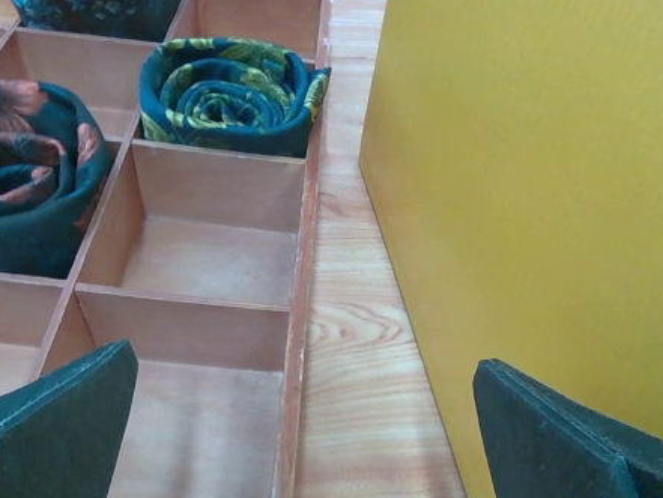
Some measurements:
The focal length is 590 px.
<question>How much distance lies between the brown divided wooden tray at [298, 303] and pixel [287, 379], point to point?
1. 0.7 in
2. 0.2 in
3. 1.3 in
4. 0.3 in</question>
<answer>3. 1.3 in</answer>
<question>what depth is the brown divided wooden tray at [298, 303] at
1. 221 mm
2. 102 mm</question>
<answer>1. 221 mm</answer>
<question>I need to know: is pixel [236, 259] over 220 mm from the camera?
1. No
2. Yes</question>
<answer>2. Yes</answer>
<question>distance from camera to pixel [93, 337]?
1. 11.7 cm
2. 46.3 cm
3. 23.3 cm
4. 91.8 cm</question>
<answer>3. 23.3 cm</answer>
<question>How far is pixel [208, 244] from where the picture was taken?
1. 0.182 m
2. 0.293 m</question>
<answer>2. 0.293 m</answer>
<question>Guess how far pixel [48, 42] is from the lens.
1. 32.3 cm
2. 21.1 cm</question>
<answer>1. 32.3 cm</answer>
